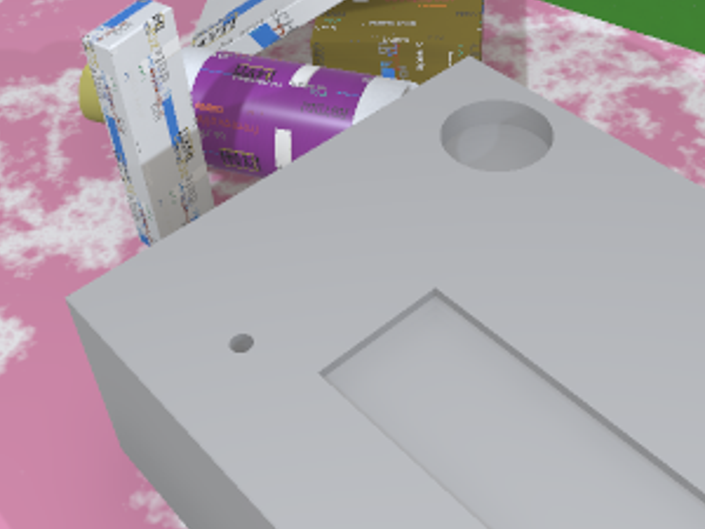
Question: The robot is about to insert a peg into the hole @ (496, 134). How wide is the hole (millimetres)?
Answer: 37

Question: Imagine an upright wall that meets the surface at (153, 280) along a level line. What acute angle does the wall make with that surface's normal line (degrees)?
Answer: 0

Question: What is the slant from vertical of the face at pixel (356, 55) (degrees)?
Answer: 1

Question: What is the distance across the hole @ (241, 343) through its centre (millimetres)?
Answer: 7

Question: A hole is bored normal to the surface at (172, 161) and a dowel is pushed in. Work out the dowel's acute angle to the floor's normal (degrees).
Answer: 90

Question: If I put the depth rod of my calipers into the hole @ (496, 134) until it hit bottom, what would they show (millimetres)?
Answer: 10

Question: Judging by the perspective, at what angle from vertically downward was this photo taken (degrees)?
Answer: 44

